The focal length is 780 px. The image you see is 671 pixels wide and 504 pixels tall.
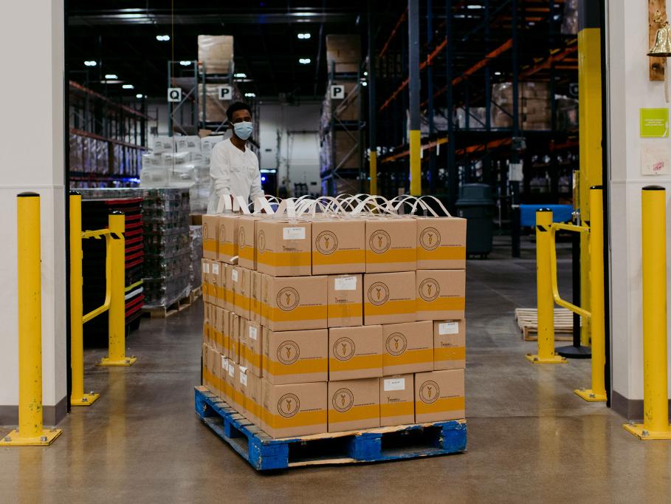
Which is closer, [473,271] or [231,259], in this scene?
[231,259]

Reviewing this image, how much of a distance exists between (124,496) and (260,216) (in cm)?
186

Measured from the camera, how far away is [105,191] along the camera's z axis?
984 centimetres

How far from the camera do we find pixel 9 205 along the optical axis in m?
4.62

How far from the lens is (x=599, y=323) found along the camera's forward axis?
5.34 meters

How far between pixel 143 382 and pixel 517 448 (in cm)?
302

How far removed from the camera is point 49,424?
4.69 m

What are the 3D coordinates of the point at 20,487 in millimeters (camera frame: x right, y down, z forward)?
(-1496, 1116, 3682)

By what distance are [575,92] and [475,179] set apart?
9.94 m

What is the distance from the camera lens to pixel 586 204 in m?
7.11

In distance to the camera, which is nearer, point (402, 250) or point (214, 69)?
point (402, 250)

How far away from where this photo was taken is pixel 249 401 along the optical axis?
421 cm

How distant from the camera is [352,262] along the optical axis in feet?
13.0

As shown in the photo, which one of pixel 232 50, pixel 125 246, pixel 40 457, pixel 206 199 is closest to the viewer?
pixel 40 457

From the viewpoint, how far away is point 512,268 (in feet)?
47.6

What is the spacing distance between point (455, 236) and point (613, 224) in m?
1.35

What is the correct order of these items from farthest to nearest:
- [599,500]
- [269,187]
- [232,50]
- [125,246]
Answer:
[269,187], [232,50], [125,246], [599,500]

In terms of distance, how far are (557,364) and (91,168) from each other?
1895cm

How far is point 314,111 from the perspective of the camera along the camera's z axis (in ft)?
144

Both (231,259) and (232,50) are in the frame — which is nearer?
(231,259)

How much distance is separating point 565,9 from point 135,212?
9.95 m

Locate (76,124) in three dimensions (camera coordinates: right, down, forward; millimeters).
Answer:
(-8911, -4379, 26682)

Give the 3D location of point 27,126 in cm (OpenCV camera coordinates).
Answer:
(-182, -75, 459)
